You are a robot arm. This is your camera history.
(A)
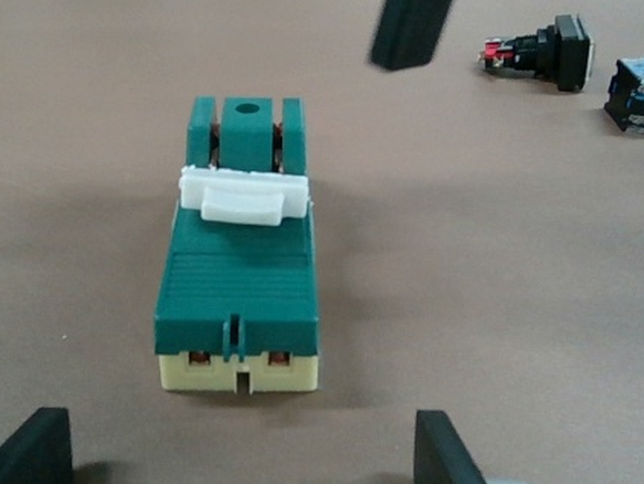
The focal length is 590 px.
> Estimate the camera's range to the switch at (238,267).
6.5 inches
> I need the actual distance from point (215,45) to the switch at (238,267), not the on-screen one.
11.1 inches
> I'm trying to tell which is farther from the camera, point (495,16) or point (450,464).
Point (495,16)
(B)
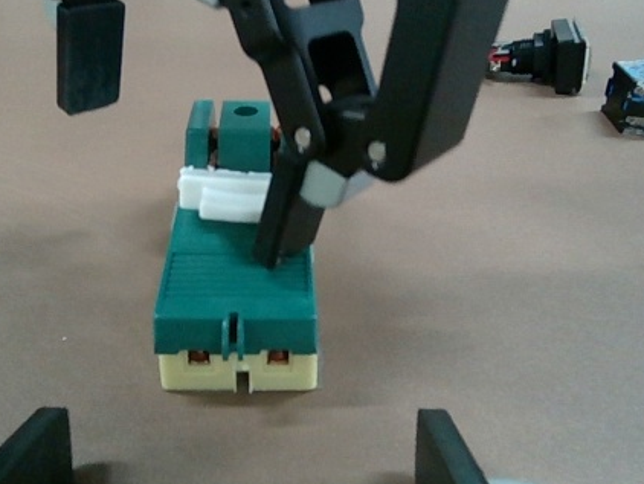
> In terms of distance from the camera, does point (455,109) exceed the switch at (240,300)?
No
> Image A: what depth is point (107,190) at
9.8 inches
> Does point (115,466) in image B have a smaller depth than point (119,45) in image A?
Yes
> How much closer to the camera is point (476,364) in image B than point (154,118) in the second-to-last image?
4.9 inches
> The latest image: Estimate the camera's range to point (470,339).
7.5 inches
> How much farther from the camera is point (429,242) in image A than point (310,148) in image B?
3.6 inches
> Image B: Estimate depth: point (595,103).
14.1 inches
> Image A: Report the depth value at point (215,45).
15.9 inches
